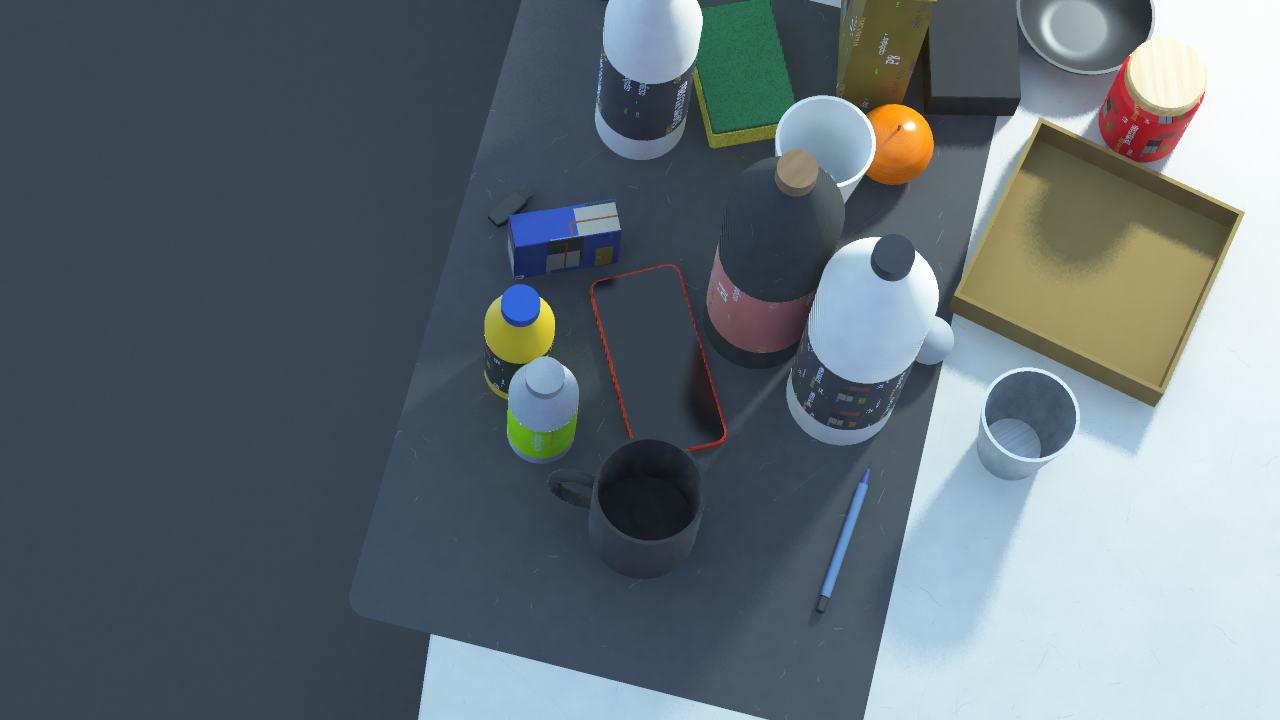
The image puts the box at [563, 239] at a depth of 7.3ft.
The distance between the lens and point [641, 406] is 7.4ft.
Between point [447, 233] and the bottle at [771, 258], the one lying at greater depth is point [447, 233].
